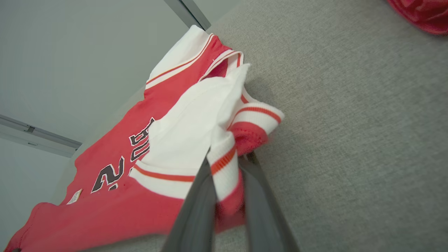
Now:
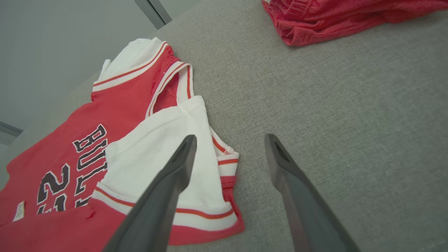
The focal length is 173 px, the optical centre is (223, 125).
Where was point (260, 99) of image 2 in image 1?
[403, 126]
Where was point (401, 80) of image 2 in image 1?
out of view
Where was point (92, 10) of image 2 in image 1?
[131, 23]
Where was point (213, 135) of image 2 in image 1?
moved
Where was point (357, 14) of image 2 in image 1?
out of view
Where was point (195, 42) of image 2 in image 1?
[260, 43]
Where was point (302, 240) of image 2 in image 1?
on the gripper
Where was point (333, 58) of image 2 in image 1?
out of view
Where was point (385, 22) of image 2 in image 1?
out of view
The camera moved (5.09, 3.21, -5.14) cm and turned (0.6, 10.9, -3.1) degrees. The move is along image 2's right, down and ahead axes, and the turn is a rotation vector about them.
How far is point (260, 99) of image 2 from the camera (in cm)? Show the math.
Same point in image 1: (403, 126)
Lens distortion: too large to triangulate
Depth ≈ 16.8 cm
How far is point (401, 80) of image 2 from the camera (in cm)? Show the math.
Same point in image 1: out of view, so can't triangulate
Depth ≈ 12.7 cm
